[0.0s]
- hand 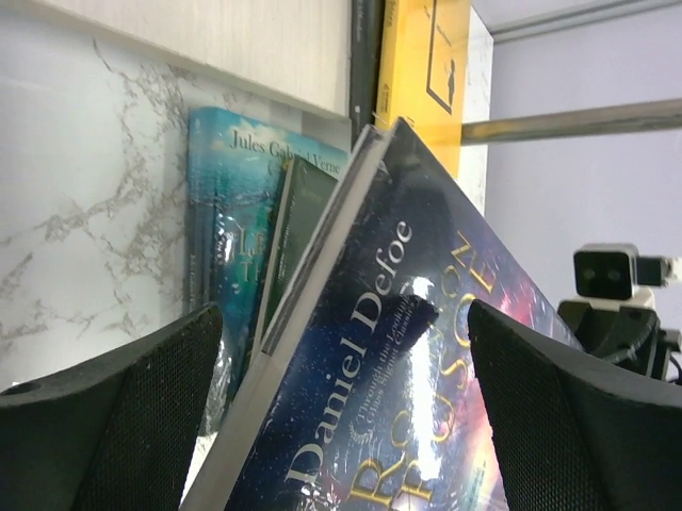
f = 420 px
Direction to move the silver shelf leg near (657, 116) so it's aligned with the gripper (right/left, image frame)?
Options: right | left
left
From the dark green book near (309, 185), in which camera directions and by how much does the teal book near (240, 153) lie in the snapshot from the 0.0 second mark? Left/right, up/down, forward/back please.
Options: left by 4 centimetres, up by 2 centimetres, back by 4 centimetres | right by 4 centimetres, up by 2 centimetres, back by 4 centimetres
left by 4 centimetres, up by 2 centimetres, back by 4 centimetres
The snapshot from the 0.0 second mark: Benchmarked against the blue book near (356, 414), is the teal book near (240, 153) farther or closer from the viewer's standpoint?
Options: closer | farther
farther
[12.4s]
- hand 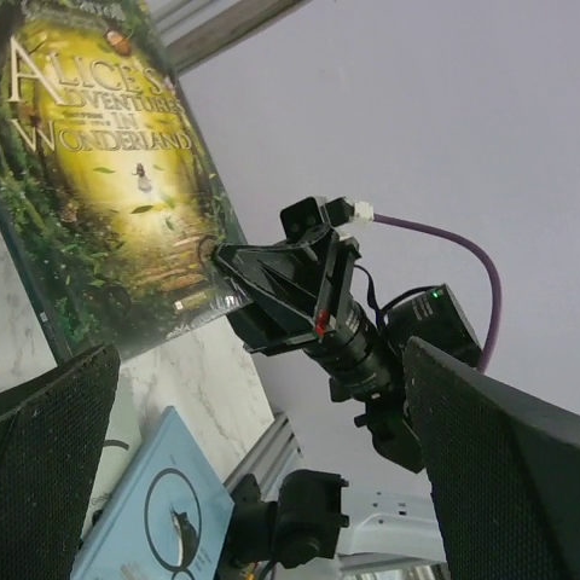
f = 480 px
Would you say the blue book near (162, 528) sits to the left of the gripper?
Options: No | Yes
Yes
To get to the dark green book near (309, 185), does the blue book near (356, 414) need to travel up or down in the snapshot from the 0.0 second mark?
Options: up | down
up
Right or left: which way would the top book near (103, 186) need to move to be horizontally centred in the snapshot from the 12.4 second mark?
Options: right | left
right
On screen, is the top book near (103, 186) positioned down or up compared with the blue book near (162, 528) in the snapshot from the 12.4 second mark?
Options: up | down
up
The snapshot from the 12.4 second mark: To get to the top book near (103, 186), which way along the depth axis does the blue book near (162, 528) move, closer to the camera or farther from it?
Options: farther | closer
closer
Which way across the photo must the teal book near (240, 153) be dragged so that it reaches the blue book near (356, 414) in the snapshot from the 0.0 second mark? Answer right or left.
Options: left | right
right
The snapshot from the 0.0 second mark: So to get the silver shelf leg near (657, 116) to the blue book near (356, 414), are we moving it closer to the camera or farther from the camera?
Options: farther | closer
closer
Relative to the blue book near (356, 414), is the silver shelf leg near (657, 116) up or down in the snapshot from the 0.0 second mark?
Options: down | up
up
